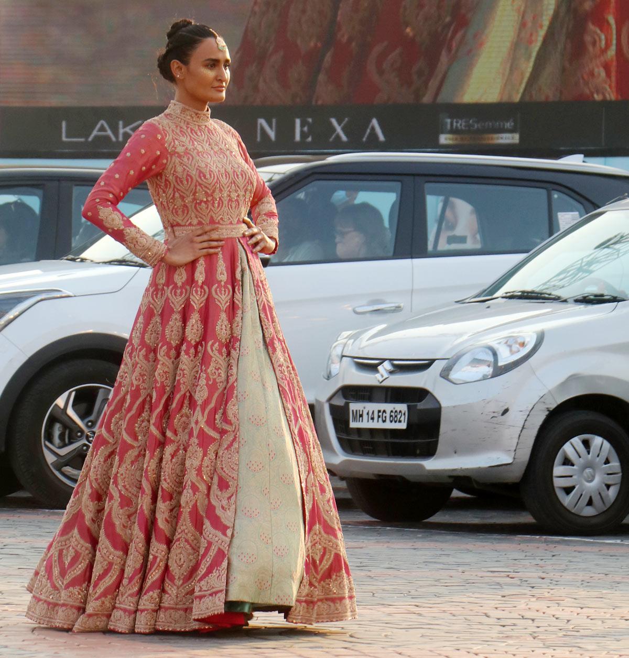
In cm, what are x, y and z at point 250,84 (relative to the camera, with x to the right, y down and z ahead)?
(-78, -296, 3362)

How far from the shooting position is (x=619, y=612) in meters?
9.25

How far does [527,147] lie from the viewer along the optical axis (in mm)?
32062

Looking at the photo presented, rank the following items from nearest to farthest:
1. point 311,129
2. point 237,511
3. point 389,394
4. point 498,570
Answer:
point 237,511 → point 498,570 → point 389,394 → point 311,129

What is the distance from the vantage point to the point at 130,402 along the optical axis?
8.40 metres

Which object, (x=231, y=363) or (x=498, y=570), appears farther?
(x=498, y=570)

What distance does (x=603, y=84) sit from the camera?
3154 cm

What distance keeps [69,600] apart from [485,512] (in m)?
8.48

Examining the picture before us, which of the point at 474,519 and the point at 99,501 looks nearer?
the point at 99,501

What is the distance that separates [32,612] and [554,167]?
9643 mm

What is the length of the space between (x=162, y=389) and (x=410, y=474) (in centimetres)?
529

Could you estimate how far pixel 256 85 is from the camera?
33.6 metres

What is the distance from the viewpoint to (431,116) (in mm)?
32853

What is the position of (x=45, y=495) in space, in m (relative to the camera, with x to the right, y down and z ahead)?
(-1.41, 0.88, 14.63)

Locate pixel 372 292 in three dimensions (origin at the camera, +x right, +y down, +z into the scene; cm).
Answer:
(34, -21, 1618)

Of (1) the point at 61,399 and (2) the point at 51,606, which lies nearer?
(2) the point at 51,606

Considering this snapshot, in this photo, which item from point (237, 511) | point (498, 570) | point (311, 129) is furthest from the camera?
point (311, 129)

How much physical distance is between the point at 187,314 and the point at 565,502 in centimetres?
519

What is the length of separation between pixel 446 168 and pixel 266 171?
1163mm

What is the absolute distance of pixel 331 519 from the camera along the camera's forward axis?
8.38 m

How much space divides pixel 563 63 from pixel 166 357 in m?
23.8

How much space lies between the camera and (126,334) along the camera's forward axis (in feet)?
49.5

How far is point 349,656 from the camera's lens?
7674mm
